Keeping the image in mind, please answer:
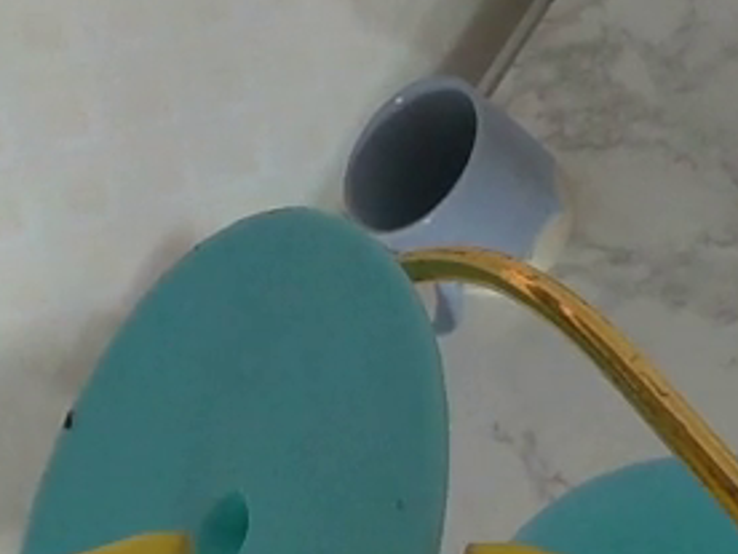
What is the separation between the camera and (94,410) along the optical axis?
14.3cm

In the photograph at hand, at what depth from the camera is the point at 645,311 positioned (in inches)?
19.93

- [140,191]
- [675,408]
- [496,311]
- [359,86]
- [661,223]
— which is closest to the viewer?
[675,408]

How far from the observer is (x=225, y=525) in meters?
0.121

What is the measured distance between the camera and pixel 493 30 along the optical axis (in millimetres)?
731

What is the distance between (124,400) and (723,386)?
1.227ft

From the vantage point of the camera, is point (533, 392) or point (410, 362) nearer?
point (410, 362)

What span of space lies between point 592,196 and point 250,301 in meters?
0.451

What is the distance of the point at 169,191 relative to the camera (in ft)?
2.096

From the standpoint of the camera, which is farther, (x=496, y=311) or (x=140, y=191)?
(x=140, y=191)

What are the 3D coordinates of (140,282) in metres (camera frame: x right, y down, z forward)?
(-0.142, 0.003, 0.652)

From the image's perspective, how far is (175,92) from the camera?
0.616m

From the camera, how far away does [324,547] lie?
0.339ft

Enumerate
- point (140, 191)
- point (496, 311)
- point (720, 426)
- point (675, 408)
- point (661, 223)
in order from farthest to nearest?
point (140, 191) → point (496, 311) → point (661, 223) → point (720, 426) → point (675, 408)

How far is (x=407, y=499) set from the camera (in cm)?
9.6

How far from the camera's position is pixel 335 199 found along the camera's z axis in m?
0.710

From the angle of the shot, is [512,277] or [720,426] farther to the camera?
[720,426]

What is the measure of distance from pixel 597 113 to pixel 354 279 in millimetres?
489

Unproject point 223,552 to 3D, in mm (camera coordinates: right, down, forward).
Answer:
(-16, 31, 120)

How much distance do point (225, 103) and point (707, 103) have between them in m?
0.280

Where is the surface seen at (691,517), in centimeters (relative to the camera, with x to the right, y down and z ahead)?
(4.9, 3.6, 16.6)

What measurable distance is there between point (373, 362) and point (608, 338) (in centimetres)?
2.3

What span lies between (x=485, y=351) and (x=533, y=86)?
6.50 inches
